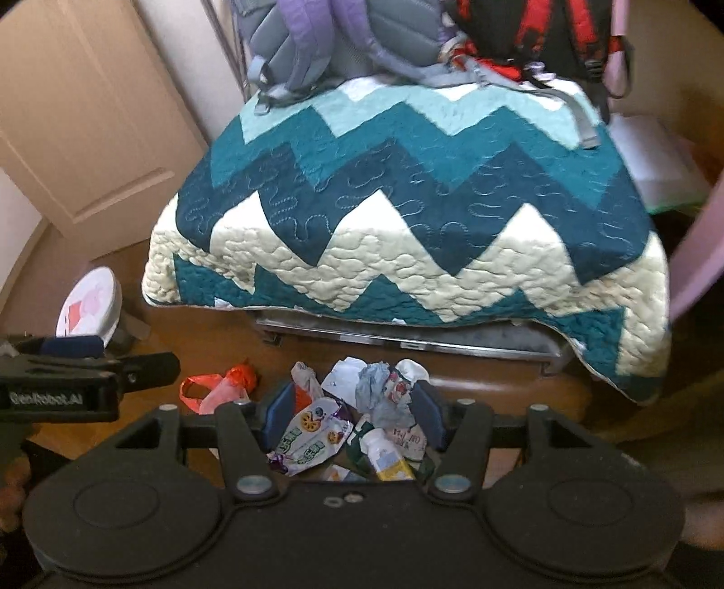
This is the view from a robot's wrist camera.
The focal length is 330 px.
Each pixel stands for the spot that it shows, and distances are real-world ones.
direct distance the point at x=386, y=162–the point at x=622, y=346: 37 centimetres
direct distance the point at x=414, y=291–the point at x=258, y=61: 46 centimetres
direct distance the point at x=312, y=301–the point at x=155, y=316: 67 centimetres
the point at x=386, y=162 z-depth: 35 centimetres
